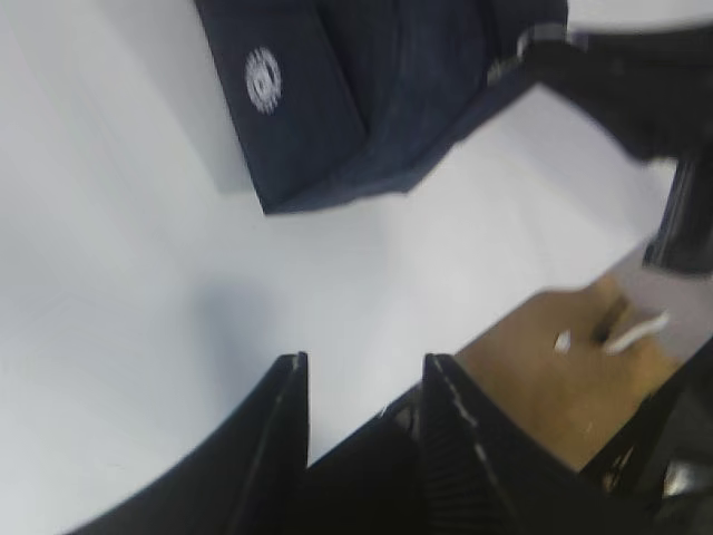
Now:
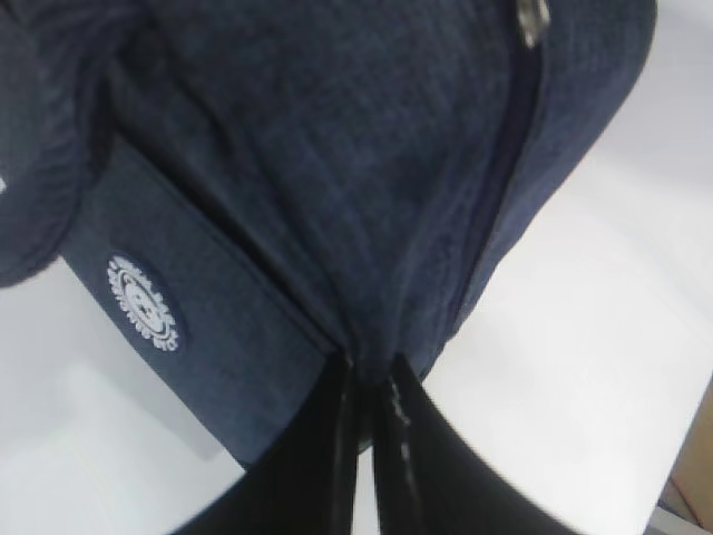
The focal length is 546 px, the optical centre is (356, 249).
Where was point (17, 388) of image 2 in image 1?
[124, 92]
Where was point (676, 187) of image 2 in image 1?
[571, 150]
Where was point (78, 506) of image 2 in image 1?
[144, 179]
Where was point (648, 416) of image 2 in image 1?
[492, 272]
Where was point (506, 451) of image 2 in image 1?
[404, 257]
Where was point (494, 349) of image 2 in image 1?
[421, 198]
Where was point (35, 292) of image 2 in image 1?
[150, 35]
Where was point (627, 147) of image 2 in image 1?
[554, 112]
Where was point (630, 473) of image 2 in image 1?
[467, 297]
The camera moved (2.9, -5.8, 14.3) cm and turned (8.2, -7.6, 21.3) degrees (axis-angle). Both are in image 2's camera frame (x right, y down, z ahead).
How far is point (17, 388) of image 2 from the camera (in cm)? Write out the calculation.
Same point in image 1: (124, 92)
Lens distortion: small
Corrected for the turn = (124, 92) rotated by (-8.2, 7.6, -21.3) degrees = (184, 253)
Shift in x = 184 − 17 = 167 px
Pixels from centre = 184 − 356 = -172 px
Depth = (focal length × move right − pixels from centre × move ahead) ÷ shift = (546 × 2.9 − (-172) × 14.3) ÷ 167 = (1583.4 − (-2459.6)) ÷ 167 = 4043 ÷ 167 = 24.2 cm
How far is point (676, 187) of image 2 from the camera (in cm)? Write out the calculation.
Same point in image 1: (571, 150)
Lens distortion: small
Corrected for the turn = (571, 150) rotated by (-8.2, 7.6, -21.3) degrees = (612, 137)
Shift in x = 612 − 676 = -64 px
Pixels from centre = 612 − 356 = 256 px
Depth = (focal length × move right − pixels from centre × move ahead) ÷ shift = (546 × 2.9 − 256 × 14.3) ÷ (-64) = (1583.4 − 3660.8) ÷ (-64) = -2077.4 ÷ (-64) = 32.5 cm
